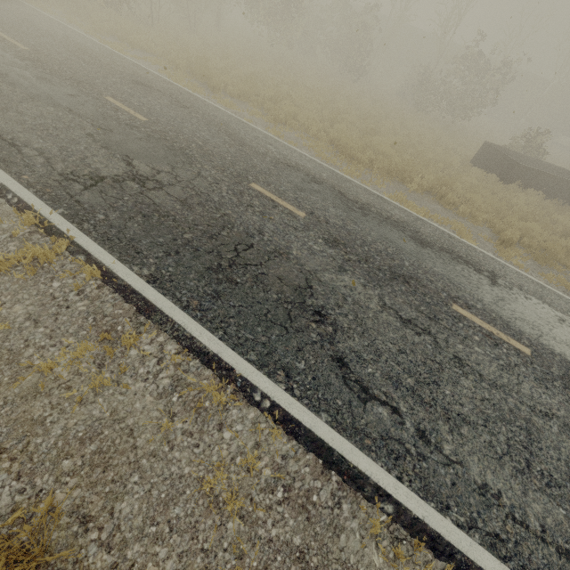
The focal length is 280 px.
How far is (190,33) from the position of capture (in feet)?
60.0

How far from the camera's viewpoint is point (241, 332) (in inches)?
152

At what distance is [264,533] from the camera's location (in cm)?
264

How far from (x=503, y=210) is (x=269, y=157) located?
29.4 feet

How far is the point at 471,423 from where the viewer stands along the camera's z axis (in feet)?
12.6

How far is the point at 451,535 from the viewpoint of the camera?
2918mm

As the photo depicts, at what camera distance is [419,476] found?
126 inches

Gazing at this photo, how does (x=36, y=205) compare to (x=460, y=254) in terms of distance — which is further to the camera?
(x=460, y=254)

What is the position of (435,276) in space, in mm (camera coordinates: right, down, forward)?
(3224, -181, 6086)

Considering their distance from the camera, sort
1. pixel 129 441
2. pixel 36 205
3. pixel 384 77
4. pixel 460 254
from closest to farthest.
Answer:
pixel 129 441, pixel 36 205, pixel 460 254, pixel 384 77

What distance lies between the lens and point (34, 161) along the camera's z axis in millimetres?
5102

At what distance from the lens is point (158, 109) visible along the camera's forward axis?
26.6 feet

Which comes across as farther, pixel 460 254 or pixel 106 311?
pixel 460 254

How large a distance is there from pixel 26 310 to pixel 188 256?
81.6 inches

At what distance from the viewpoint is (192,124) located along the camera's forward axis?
8.10 meters

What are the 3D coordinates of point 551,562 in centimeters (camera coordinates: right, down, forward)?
(279, 290, 298)

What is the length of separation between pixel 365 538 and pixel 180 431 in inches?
84.1

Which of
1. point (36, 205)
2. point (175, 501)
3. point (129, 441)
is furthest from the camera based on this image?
point (36, 205)

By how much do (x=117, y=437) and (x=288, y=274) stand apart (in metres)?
3.13

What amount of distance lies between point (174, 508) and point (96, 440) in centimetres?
99

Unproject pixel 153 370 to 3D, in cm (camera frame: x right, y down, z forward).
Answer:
(-155, 100, 337)

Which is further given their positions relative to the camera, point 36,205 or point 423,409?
point 36,205

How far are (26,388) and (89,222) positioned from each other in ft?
8.62
